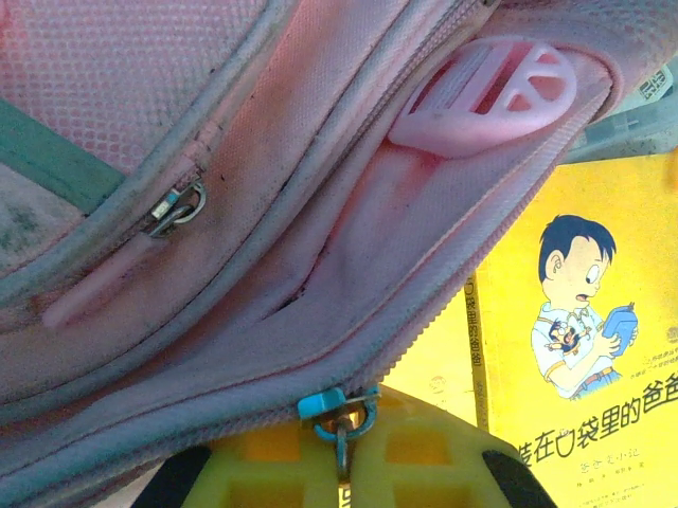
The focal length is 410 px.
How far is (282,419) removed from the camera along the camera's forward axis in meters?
0.070

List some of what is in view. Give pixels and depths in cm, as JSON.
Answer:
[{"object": "blue zip slider", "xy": [337, 406], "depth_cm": 6.9}]

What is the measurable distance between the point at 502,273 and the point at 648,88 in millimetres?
137

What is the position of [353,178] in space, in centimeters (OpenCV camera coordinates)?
(0.4, -1.9, 10.3)

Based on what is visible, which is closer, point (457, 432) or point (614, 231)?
point (457, 432)

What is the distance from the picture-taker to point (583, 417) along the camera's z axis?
8.99 inches

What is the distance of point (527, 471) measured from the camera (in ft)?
0.191

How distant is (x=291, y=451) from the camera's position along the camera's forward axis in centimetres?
6.6

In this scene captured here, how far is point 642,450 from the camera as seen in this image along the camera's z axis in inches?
9.50

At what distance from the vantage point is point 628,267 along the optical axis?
0.230m

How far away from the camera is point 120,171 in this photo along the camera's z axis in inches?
3.07

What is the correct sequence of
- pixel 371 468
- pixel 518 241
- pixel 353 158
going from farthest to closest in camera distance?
pixel 518 241
pixel 353 158
pixel 371 468

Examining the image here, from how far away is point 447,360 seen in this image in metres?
0.197

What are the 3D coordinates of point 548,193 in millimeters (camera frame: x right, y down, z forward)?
(110, -32, 215)

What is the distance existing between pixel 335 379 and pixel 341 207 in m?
0.048

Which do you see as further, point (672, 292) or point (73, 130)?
point (672, 292)

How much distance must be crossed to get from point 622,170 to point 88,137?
25.4cm

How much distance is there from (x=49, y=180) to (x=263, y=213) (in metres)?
0.042
